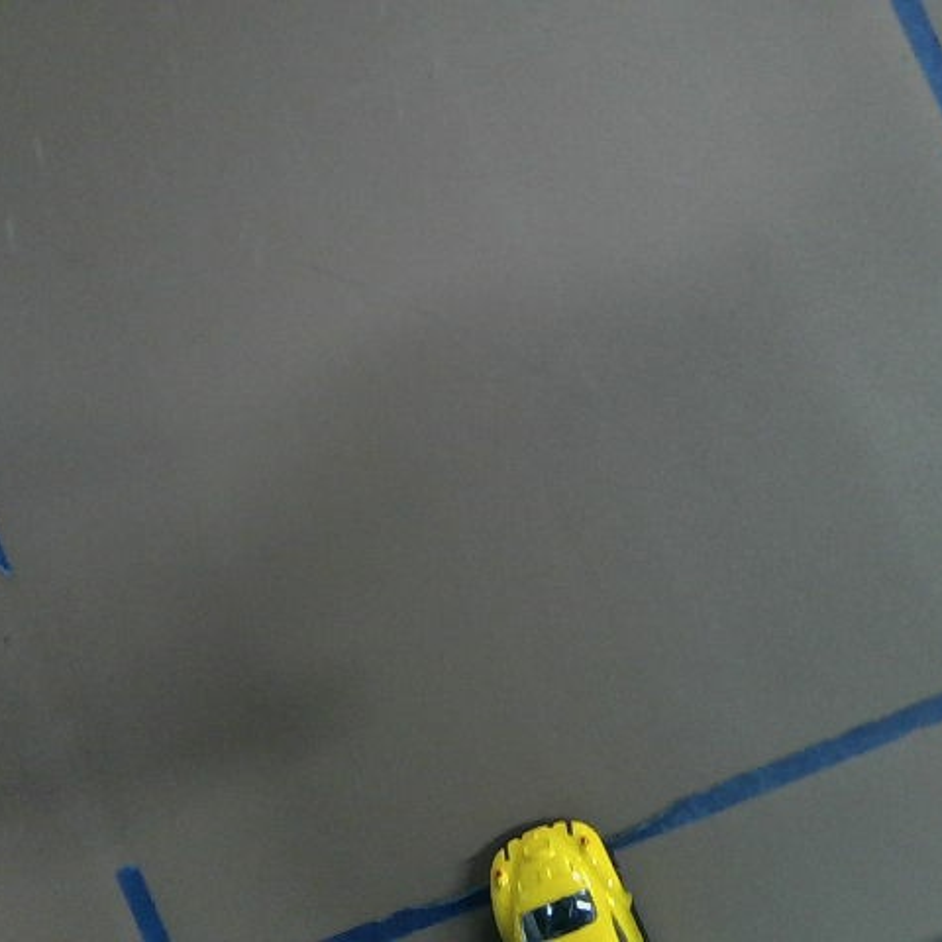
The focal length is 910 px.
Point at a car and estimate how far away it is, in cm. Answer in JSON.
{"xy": [558, 888], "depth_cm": 30.6}
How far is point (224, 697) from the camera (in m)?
0.344
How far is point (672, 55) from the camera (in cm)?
33.0
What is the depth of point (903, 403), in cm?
32.6
